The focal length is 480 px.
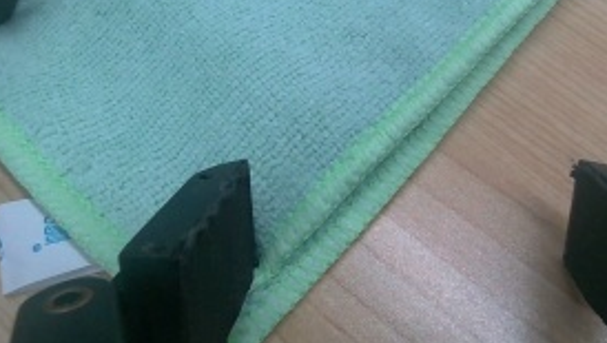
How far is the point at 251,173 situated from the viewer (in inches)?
3.95

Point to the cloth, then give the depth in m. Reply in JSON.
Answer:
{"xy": [286, 23], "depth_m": 0.121}

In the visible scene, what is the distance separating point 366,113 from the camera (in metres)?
0.115

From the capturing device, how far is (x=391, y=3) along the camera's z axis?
121 mm

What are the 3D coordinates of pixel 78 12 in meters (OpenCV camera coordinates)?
(-0.058, -0.042, 0.134)

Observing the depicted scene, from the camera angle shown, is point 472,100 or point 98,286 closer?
point 98,286

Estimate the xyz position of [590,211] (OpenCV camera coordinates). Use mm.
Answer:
(49, 7, 77)

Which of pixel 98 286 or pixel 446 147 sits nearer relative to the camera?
pixel 98 286

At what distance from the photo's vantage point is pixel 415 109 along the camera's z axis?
11.3 centimetres

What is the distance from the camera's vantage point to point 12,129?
0.130 meters

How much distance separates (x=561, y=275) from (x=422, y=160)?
0.040m

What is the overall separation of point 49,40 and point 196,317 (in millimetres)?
94

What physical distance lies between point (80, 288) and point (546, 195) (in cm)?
9.3

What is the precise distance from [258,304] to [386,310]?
0.086 ft

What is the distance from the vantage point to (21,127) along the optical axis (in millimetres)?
130

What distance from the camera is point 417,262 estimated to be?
0.102 m

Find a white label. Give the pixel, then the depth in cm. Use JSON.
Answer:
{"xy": [29, 242], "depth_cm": 11.7}

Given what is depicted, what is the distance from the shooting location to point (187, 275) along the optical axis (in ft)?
0.213
